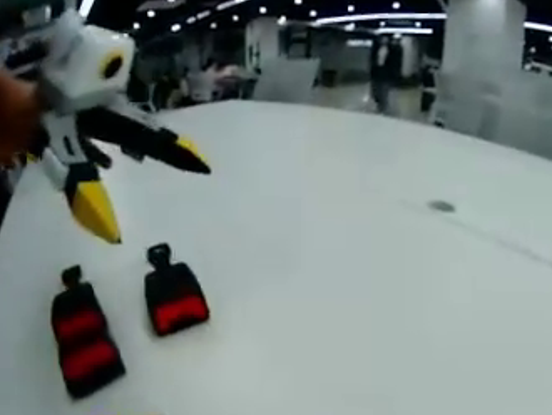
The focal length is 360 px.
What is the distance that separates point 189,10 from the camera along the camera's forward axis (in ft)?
17.240

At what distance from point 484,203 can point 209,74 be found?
4923 millimetres

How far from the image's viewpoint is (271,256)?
36.6cm

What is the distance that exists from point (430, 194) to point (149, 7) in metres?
6.169

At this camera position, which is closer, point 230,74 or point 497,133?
point 497,133

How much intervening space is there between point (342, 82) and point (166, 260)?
19.110 feet

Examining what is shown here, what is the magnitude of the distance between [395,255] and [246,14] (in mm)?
6126

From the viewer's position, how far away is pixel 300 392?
208 millimetres

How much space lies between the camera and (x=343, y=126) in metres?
1.015

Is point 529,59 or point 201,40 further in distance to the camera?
point 201,40

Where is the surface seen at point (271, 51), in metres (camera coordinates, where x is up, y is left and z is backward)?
(2.724, 0.176, -5.743)

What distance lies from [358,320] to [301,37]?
6131mm

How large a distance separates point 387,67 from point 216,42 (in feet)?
9.371

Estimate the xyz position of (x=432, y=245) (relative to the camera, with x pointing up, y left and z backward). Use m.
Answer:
(-0.039, -0.175, -0.368)

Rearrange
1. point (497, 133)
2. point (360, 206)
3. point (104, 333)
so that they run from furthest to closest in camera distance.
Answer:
point (497, 133) > point (360, 206) > point (104, 333)

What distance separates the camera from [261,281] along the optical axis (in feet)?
1.071

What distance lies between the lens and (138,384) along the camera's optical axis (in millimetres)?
222

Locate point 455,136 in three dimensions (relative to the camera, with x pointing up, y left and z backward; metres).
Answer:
(0.230, -0.518, -0.941)

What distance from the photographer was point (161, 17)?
518.5 cm

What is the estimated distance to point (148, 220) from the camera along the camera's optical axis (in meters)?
0.482

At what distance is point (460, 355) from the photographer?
0.715ft

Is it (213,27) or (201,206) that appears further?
(213,27)

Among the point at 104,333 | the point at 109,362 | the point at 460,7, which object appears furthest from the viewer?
the point at 460,7
